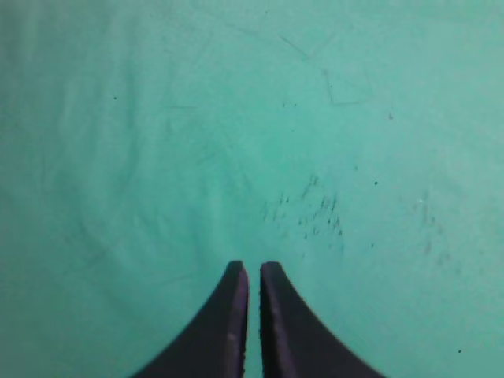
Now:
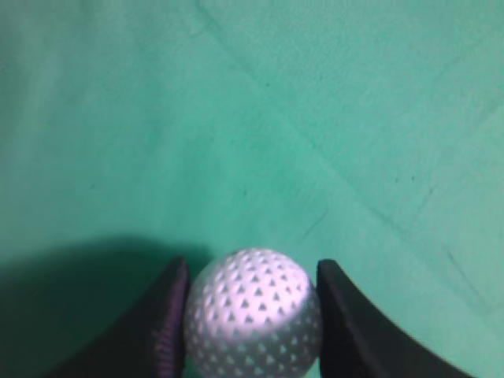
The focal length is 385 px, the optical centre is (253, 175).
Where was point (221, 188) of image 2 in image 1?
[155, 39]
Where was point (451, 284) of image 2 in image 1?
[290, 51]
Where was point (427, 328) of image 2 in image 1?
[281, 74]
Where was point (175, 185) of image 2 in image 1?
[127, 44]
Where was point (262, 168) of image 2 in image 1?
[176, 24]
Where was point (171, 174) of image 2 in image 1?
[124, 40]
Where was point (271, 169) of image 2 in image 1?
[181, 24]
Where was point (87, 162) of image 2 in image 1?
[74, 46]
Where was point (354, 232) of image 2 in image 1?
[234, 41]
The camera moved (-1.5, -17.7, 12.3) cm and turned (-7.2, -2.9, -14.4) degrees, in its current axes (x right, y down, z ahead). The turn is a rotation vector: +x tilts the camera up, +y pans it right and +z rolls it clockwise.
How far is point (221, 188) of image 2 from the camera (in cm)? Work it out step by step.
Same point in image 1: (155, 39)
Lens distortion: small
Without the rotation = (155, 39) rotated by (7.2, 2.9, 14.4) degrees = (215, -35)
Parallax in y = -35 - 188 = -223 px
Pixels from centre = -35 - 175 = -210 px
Depth = (focal length × move down - pixels from centre × move ahead) / parallax = (385 × (-17.7) - (-210) × 12.3) / (-223) = (-6814.5 - (-2583)) / (-223) = -4231.5 / (-223) = 19.0 cm
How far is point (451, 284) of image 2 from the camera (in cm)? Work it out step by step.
Same point in image 1: (290, 51)
Lens distortion: small
Without the rotation = (290, 51) rotated by (7.2, 2.9, 14.4) degrees = (350, 11)
Parallax in y = 11 - 284 = -273 px
Pixels from centre = 11 - 175 = -164 px
Depth = (focal length × move down - pixels from centre × move ahead) / parallax = (385 × (-17.7) - (-164) × 12.3) / (-273) = (-6814.5 - (-2017.2)) / (-273) = -4797.3 / (-273) = 17.6 cm
